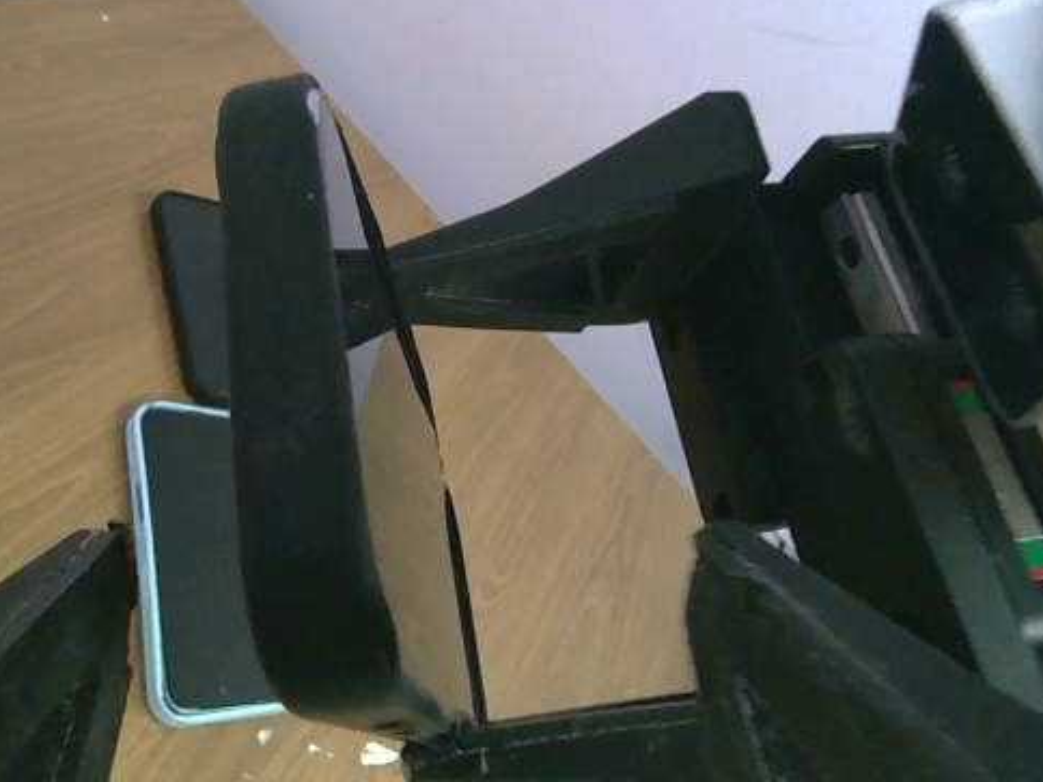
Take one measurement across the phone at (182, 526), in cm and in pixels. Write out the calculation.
Physical size ≈ 15.2 cm
Opposite edges: (160, 401), (218, 721)
Size in the image = sqrt((218 - 160)^2 + (721 - 401)^2) = 325 px
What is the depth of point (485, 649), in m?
0.489
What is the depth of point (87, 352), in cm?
43.7
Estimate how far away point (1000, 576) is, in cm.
11.7
